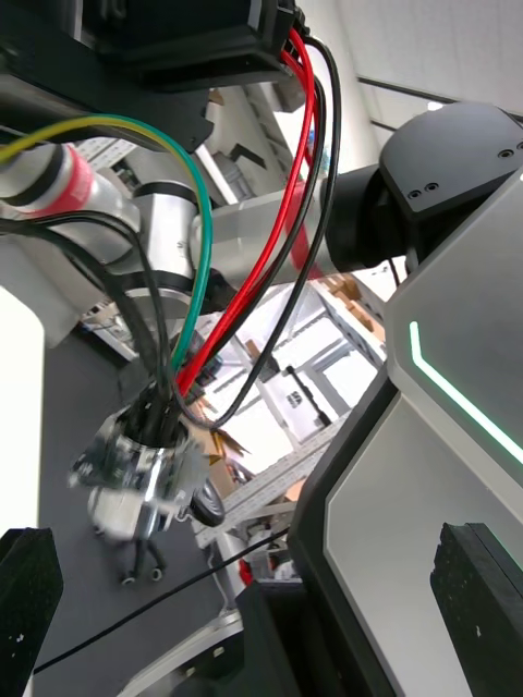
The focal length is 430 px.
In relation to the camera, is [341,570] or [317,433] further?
[317,433]

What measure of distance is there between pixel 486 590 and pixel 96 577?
2200 mm

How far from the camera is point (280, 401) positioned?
3.649 metres

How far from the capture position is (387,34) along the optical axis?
9.235ft

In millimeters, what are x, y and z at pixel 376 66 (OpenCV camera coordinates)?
(873, -2068, 3117)

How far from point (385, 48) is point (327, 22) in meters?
0.435

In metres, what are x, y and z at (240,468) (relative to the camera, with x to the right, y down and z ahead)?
(-0.142, 0.981, 3.435)

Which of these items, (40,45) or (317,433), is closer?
(40,45)

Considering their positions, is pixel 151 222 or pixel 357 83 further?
pixel 357 83

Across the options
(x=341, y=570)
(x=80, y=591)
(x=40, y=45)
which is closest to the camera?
(x=40, y=45)

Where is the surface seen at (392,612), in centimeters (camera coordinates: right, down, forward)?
(6.0, 11.8, 18.8)

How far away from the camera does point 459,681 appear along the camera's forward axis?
163 millimetres

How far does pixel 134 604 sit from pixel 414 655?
228.6 cm

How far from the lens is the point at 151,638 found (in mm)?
2001

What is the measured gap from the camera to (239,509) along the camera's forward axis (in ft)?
10.829

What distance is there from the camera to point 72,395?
2279 mm

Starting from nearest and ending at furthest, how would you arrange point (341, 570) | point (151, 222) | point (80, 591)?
point (341, 570), point (151, 222), point (80, 591)

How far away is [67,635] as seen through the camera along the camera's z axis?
5.289ft

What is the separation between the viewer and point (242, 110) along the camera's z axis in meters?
2.882

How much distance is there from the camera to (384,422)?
8.66 inches

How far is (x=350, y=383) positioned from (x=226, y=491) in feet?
4.443

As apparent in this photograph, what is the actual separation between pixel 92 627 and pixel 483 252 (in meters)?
2.111

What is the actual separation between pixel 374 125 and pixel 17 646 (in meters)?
4.051
